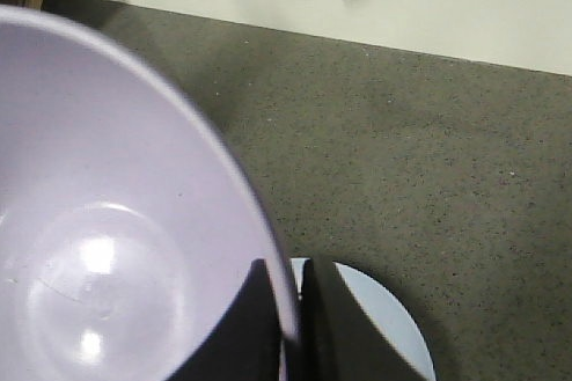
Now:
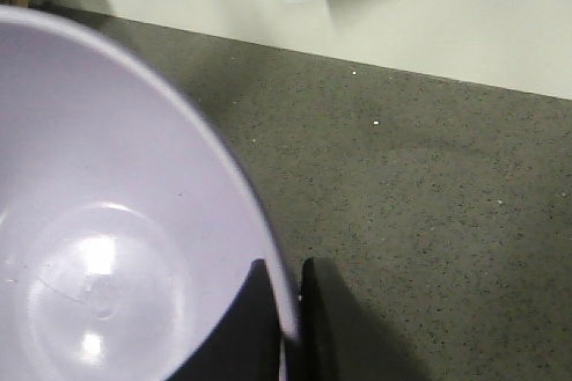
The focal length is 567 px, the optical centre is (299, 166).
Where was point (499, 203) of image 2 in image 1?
[511, 174]
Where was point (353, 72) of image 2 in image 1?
[366, 54]
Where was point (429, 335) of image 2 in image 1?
[444, 297]
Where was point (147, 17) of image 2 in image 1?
[161, 4]
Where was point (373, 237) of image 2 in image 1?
[388, 208]
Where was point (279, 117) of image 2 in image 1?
[294, 97]
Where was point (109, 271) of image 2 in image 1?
moved
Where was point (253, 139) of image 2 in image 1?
[268, 118]
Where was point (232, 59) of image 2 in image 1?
[245, 43]
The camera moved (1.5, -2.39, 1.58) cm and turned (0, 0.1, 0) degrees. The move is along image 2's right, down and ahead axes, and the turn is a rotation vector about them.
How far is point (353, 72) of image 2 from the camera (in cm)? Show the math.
Same point in image 1: (366, 54)
Lens distortion: small
Corrected for the turn = (366, 54) rotated by (0, -0.1, 0) degrees = (365, 54)
Shift in y = 54 - 72 = -18 px
Pixels from centre = 54 - 166 = -112 px
Depth = (focal length × move down - pixels from centre × move ahead) / shift = (567 × (-2.39) - (-112) × 1.58) / (-18) = (-1355.13 - (-176.96)) / (-18) = -1178.17 / (-18) = 65.5 cm
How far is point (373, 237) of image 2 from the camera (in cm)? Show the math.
Same point in image 1: (388, 208)
Lens distortion: small
Corrected for the turn = (388, 208) rotated by (0, -0.1, 0) degrees = (387, 208)
Shift in y = 208 - 237 = -29 px
Pixels from centre = 208 - 166 = 42 px
Depth = (focal length × move down - pixels from centre × move ahead) / shift = (567 × (-2.39) - 42 × 1.58) / (-29) = (-1355.13 - 66.36) / (-29) = -1421.49 / (-29) = 49.0 cm
